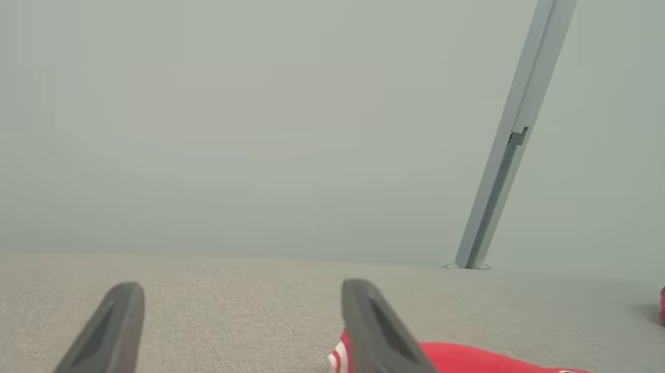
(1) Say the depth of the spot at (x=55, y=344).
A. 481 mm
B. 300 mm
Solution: B
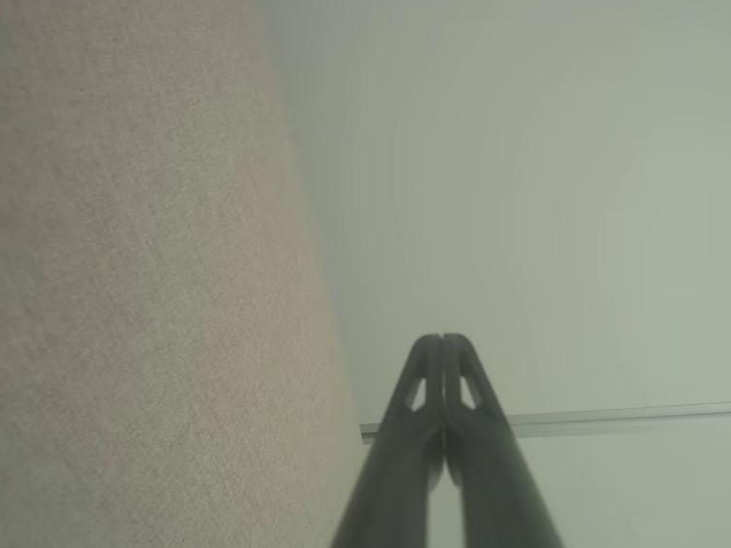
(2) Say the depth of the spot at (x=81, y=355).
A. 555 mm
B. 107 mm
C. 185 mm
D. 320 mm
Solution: C
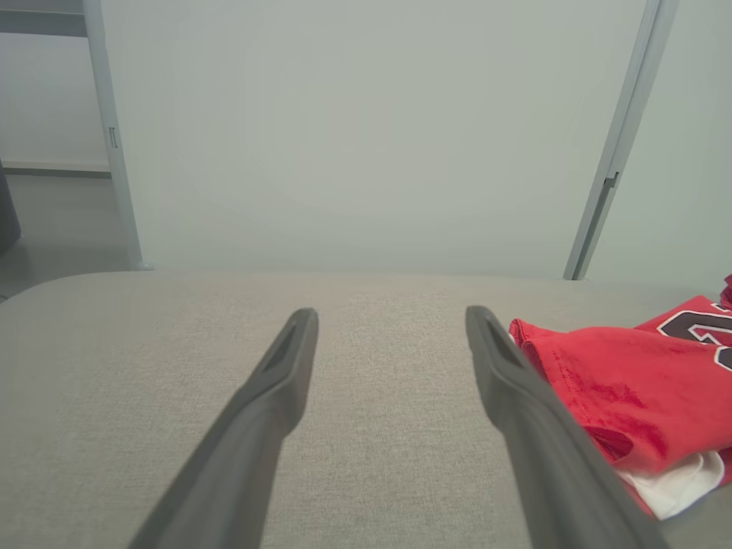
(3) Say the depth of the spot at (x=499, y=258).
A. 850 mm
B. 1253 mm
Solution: A
